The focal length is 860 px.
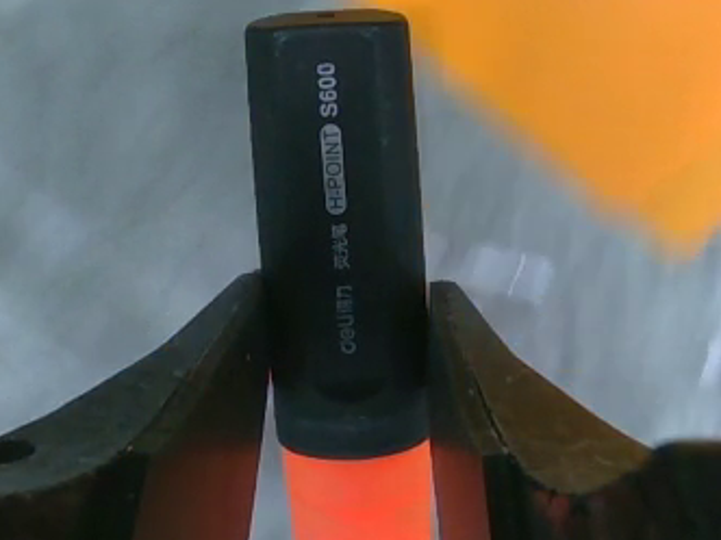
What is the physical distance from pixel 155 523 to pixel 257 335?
0.174 feet

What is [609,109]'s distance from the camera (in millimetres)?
152

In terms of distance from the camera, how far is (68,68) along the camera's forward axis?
0.151m

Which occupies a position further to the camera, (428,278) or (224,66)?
(428,278)

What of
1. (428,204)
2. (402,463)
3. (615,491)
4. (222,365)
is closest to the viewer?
(615,491)

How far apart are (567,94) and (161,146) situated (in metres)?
0.075

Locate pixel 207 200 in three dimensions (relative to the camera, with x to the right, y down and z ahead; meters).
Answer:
(-0.029, -0.014, 0.165)

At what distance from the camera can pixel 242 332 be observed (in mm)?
115

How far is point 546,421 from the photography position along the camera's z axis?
0.085 m

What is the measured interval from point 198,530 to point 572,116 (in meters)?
0.101

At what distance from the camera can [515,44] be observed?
0.145 m

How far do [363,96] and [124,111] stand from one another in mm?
53

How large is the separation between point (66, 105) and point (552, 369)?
0.112 metres

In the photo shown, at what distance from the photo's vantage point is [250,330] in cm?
11.8

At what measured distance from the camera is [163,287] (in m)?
0.175

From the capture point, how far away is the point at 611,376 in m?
0.185

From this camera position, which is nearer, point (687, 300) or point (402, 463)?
point (402, 463)

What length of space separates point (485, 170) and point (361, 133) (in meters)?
0.041

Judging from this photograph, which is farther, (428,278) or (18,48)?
(428,278)

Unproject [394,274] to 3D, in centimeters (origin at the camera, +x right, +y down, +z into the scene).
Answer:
(0.5, 0.0, 13.2)

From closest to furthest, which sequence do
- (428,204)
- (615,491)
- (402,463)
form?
(615,491) < (402,463) < (428,204)

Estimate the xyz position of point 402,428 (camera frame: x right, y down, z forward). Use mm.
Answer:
(7, 25, 138)

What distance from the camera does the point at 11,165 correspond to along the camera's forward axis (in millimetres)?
162
